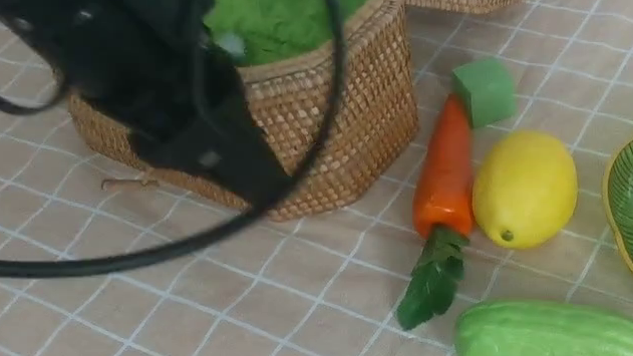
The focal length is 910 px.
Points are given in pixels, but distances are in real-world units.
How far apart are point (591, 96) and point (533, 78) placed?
51 millimetres

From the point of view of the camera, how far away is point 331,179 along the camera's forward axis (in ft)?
2.034

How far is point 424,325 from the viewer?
55.9 centimetres

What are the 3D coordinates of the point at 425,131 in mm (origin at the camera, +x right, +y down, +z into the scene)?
(84, -35, 692)

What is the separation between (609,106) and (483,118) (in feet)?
0.315

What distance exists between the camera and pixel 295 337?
0.570 meters

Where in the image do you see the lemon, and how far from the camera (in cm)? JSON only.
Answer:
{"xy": [526, 188], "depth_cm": 55.2}

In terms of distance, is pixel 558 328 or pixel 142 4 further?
pixel 558 328

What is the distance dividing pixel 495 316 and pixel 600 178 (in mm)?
180

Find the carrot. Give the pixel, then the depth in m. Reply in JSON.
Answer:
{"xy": [445, 164], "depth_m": 0.611}

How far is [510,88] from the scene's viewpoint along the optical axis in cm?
67.3

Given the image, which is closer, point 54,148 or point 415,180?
point 415,180

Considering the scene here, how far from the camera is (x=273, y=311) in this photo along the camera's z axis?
0.589m

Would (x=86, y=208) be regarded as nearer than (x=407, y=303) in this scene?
No

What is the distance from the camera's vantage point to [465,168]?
0.613m

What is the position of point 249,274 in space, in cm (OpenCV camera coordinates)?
(-4.5, 6.5, 61.7)

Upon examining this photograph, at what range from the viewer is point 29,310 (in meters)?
0.626

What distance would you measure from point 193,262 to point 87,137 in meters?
0.158

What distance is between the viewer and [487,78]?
0.678 meters
